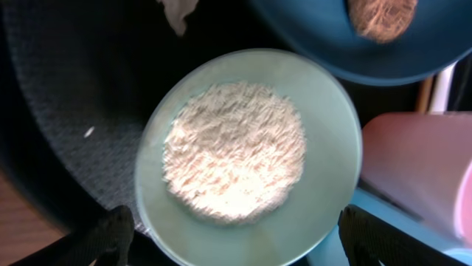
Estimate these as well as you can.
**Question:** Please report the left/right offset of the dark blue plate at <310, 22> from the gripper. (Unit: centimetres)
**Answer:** Right: 4.8cm.

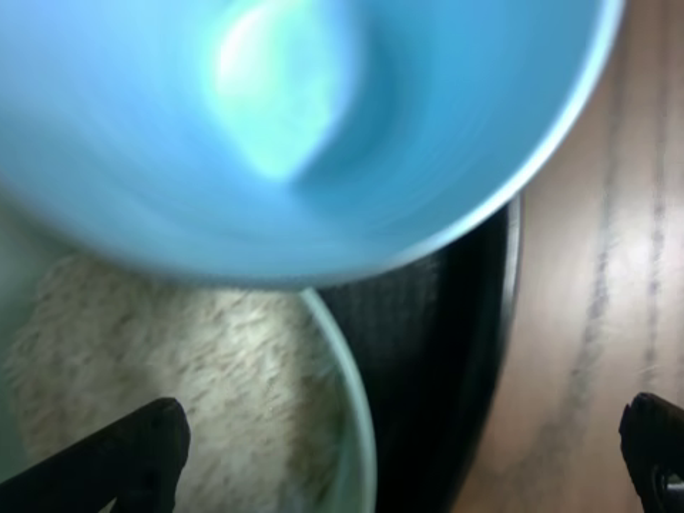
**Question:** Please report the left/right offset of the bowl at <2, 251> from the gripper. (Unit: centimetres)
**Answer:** Left: 10.7cm.

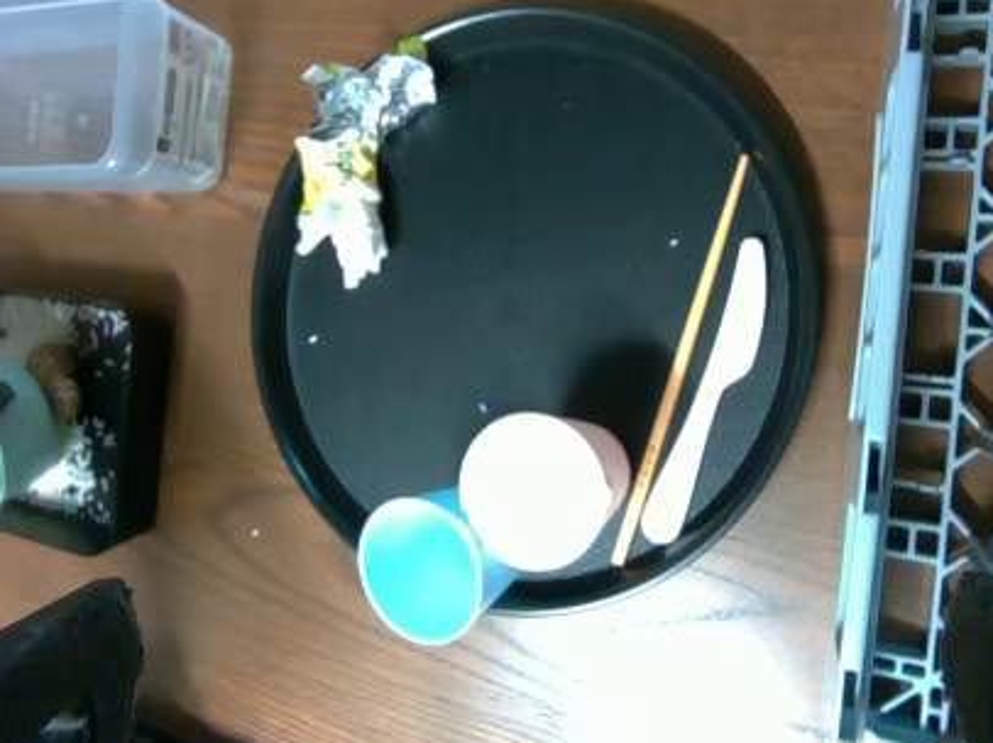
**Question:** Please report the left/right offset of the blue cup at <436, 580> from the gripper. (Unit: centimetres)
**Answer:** Left: 5.8cm.

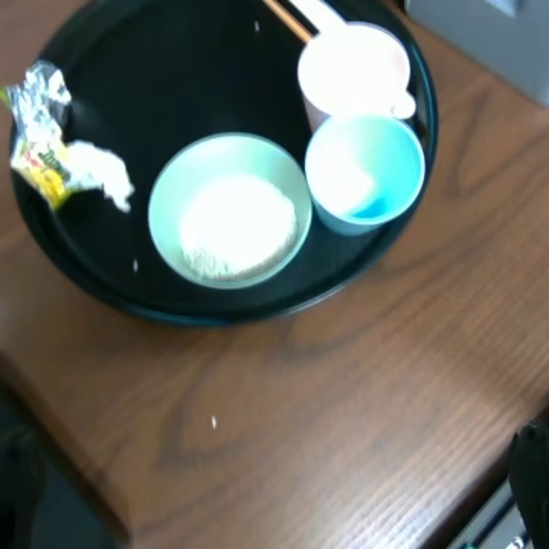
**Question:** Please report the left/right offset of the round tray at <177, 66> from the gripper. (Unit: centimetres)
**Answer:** Left: 9.3cm.

